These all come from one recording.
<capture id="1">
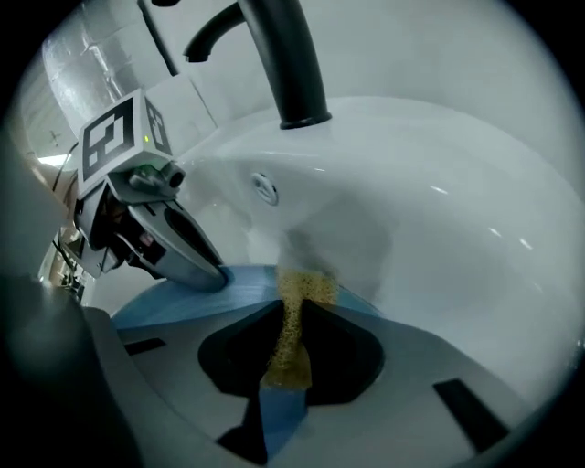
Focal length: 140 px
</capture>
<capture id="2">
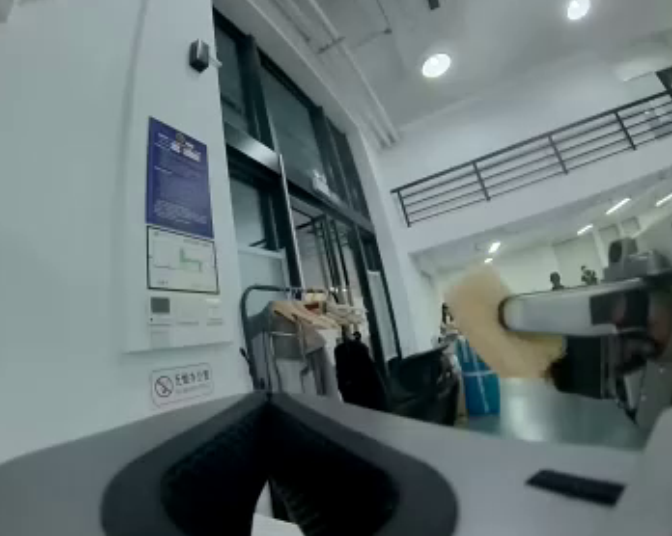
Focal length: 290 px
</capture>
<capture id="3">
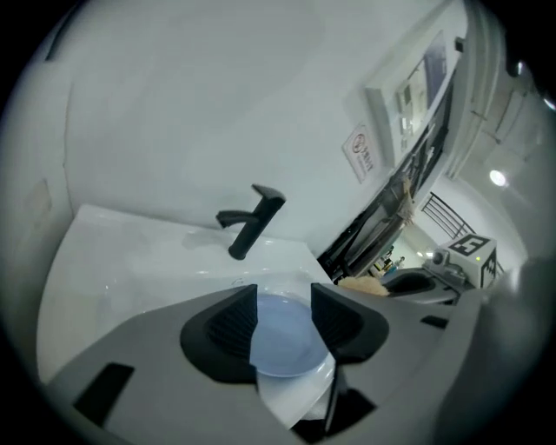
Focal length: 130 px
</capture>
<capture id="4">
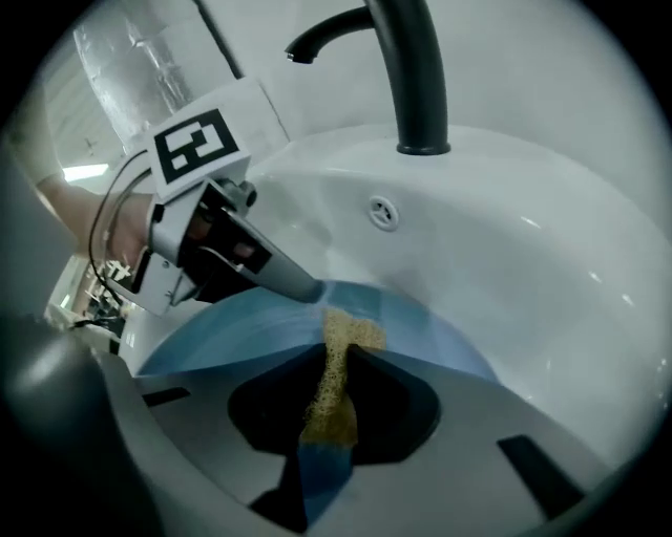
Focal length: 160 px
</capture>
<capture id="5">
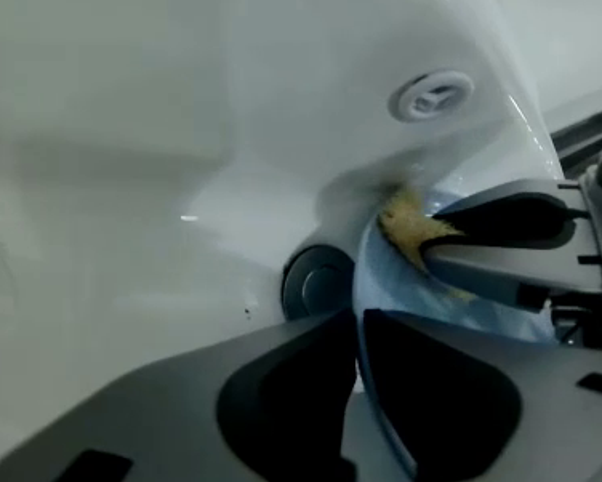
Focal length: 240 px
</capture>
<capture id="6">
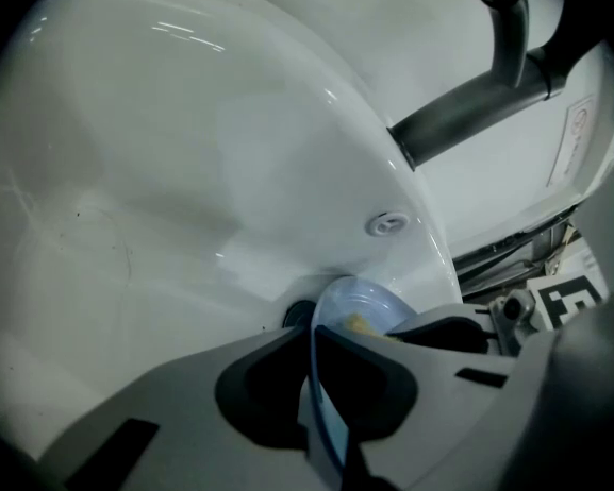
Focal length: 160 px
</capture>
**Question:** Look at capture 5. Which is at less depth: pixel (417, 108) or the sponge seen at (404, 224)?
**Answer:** pixel (417, 108)

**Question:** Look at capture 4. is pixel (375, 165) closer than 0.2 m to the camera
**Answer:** Yes.

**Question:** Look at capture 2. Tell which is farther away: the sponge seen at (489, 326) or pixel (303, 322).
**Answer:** pixel (303, 322)

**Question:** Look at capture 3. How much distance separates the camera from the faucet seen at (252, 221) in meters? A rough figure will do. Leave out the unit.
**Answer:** 0.24

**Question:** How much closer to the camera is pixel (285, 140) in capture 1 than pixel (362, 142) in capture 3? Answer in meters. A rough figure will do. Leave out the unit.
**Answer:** 0.26

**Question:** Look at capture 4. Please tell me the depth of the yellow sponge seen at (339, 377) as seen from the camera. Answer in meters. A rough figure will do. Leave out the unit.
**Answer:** 0.10

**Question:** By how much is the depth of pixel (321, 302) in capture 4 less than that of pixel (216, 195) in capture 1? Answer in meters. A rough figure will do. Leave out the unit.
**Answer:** 0.10

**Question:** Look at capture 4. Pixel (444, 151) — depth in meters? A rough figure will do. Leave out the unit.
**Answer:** 0.09

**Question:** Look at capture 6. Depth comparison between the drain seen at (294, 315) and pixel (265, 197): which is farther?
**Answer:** drain seen at (294, 315)

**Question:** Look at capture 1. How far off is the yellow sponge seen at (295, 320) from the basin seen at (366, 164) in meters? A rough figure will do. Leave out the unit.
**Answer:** 0.11

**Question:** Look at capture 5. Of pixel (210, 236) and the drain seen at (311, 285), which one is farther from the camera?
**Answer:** drain seen at (311, 285)

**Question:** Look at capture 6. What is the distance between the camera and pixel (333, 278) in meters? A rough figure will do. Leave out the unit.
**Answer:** 0.17

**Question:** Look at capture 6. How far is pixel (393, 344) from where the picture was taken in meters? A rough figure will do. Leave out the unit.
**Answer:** 0.07

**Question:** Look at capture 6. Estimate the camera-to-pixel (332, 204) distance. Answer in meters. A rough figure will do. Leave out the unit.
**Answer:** 0.09

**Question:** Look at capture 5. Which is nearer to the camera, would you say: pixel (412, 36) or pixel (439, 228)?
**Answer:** pixel (412, 36)

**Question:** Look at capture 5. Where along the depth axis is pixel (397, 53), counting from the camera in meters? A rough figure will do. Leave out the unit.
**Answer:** 0.05

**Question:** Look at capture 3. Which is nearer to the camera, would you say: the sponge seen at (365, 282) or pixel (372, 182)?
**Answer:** sponge seen at (365, 282)

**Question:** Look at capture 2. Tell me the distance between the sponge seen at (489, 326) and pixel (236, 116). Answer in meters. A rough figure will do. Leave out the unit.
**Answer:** 2.53

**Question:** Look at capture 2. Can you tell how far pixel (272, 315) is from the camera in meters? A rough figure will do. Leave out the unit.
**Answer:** 1.29

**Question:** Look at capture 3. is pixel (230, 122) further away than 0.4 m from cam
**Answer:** No.

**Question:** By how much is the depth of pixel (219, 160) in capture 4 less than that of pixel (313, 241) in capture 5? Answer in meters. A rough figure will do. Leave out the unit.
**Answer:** 0.06

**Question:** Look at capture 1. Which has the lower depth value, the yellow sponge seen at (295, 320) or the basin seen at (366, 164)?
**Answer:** basin

